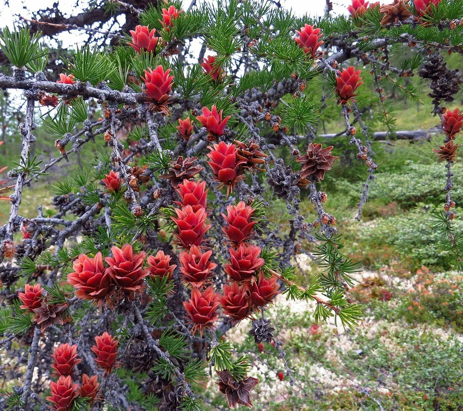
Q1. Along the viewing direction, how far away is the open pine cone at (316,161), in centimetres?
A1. About 22.2 cm.

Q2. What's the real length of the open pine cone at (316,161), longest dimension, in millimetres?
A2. About 27 mm.

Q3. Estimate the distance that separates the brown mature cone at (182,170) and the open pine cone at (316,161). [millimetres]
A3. About 83 mm.

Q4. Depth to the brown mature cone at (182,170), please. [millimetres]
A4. About 209 mm.

